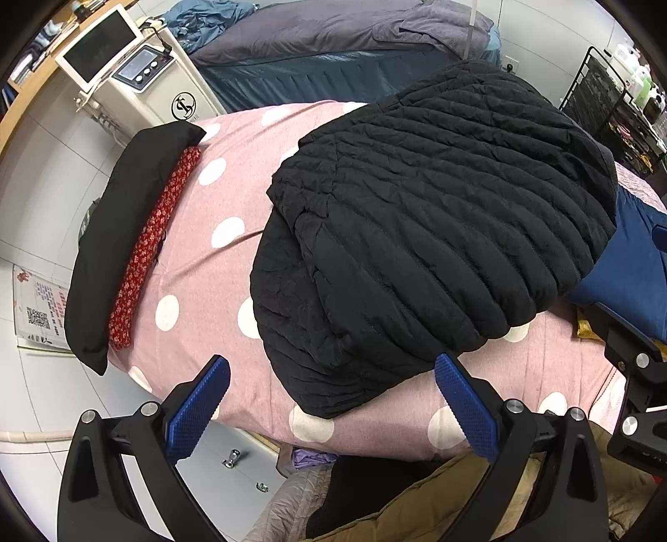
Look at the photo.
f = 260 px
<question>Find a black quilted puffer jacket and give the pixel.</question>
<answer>(438,225)</answer>
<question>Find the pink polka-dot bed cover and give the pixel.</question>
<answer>(209,217)</answer>
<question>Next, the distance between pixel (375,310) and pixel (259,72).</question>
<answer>Around 1.421 m</answer>
